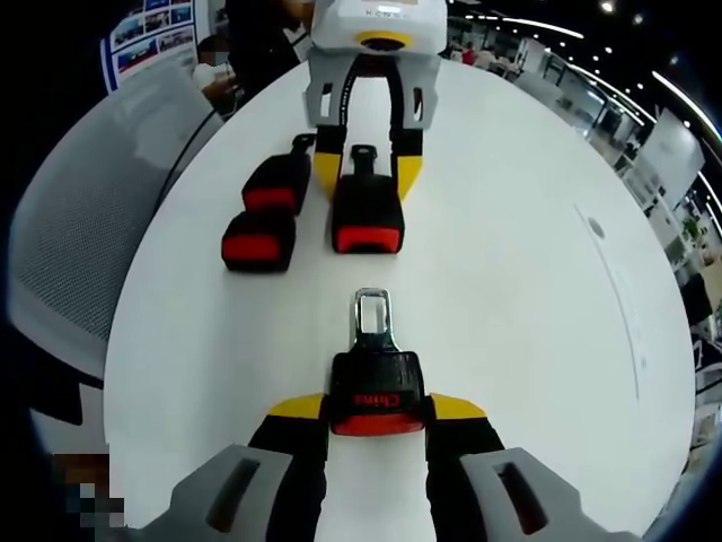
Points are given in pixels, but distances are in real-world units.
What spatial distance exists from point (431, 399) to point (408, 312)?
7.3 cm

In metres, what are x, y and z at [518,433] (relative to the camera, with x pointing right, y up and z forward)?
(0.109, -0.111, 0.122)

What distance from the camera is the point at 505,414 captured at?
130 mm

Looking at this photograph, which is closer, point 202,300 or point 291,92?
point 202,300

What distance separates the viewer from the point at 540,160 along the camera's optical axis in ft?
1.04

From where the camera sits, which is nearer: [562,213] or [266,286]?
[266,286]

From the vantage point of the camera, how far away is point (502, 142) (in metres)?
0.32

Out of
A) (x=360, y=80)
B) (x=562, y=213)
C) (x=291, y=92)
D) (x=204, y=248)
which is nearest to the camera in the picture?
(x=204, y=248)

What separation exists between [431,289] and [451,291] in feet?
0.05

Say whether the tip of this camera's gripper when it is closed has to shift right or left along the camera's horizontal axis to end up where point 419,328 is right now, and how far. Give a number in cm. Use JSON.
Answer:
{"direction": "right", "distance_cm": 3.0}

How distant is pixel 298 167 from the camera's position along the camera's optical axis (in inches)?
7.42

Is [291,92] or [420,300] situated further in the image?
[291,92]

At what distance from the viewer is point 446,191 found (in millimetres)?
230

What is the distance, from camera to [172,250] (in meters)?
0.17

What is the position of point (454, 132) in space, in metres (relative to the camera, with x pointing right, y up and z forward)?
(0.135, 0.234, 0.310)

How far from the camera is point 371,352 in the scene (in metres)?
0.13

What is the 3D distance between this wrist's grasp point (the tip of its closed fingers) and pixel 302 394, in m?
0.05

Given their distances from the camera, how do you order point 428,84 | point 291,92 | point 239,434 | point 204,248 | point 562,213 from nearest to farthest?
point 239,434 < point 428,84 < point 204,248 < point 562,213 < point 291,92

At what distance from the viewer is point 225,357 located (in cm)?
13.8

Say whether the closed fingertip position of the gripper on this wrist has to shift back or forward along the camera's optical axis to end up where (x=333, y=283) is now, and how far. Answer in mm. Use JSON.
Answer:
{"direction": "forward", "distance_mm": 45}

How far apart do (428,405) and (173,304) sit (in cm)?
20.2

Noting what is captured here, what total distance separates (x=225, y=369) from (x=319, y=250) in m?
0.12

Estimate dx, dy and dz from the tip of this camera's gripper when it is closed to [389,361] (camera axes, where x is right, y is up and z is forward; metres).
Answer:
(0.007, 0.018, -0.002)

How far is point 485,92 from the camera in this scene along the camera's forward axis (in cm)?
52.7

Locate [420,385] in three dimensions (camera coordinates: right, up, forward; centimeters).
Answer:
(2.7, -5.6, 11.6)

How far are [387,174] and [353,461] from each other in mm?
253

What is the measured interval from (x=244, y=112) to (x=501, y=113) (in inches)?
22.92
